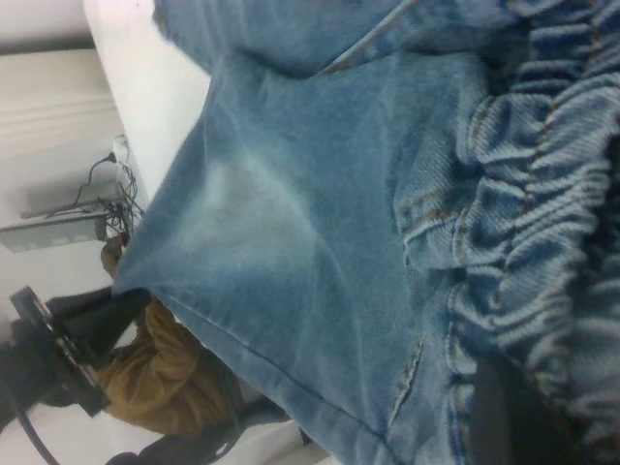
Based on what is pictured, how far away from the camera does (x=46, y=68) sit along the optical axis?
1127mm

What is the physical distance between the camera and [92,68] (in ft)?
3.828

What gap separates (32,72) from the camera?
44.04 inches

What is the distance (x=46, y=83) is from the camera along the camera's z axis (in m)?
1.137

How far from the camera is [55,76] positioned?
1.140m
